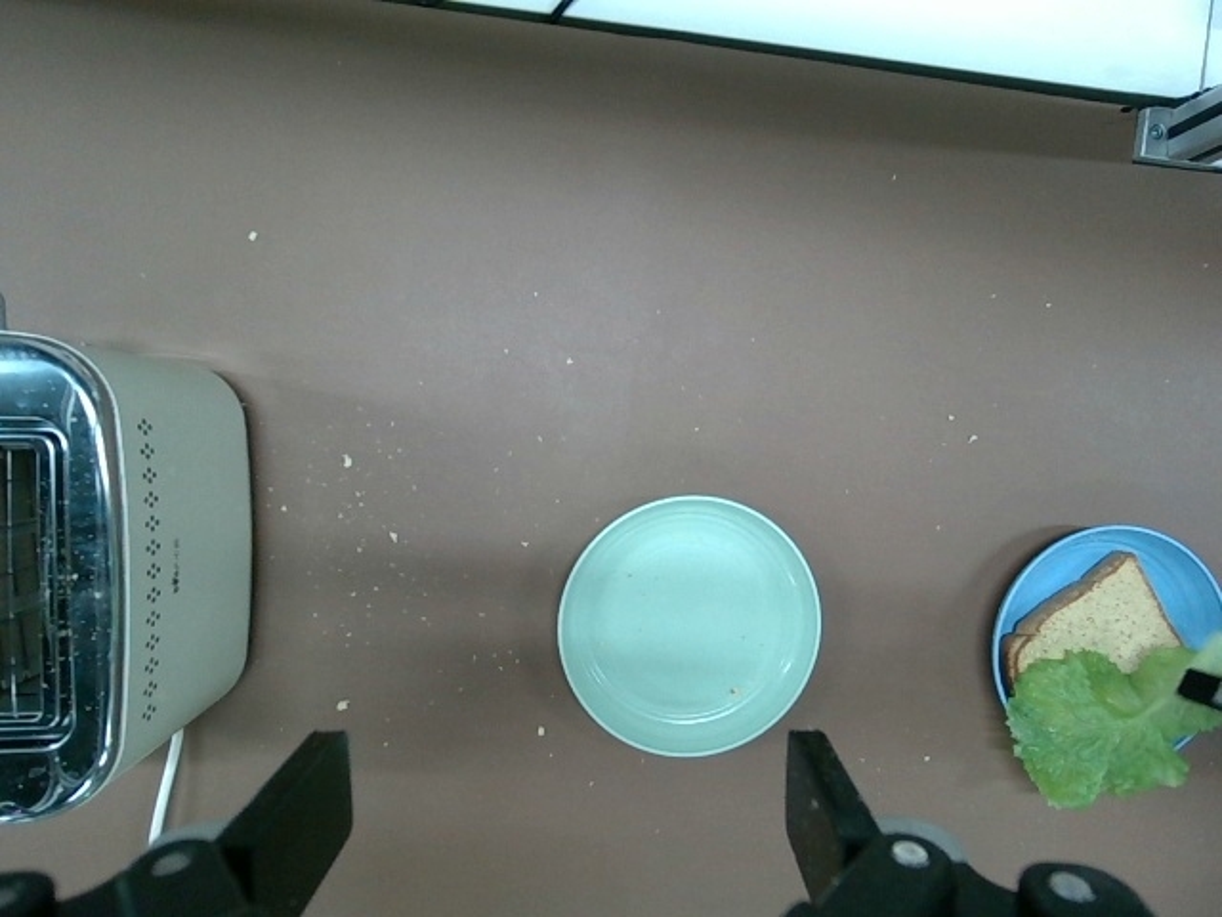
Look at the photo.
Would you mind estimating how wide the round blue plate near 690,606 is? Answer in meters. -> About 0.199 m across.
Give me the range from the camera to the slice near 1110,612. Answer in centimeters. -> Estimated at 57.6 cm.
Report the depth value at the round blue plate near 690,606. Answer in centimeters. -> 56.9 cm from the camera.
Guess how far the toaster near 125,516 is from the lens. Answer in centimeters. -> 37.5 cm from the camera.
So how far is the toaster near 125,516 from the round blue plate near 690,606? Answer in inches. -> Somewhere around 14.7 in.
